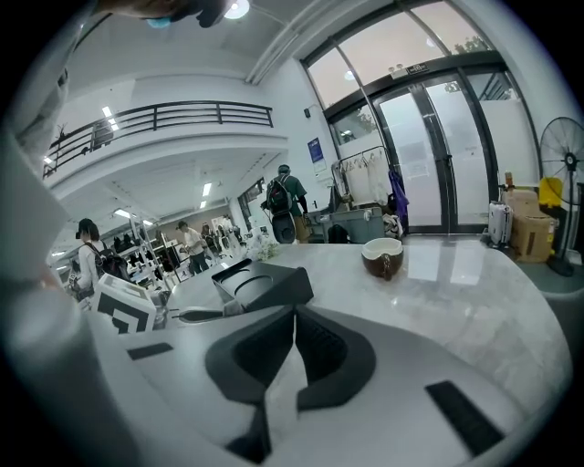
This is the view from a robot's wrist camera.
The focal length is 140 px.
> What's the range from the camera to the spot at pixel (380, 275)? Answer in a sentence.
In camera coordinates, the spot at pixel (380, 275) has a depth of 0.28 meters.
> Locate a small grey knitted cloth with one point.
I can't find the small grey knitted cloth in this picture.
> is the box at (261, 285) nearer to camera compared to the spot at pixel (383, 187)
Yes.
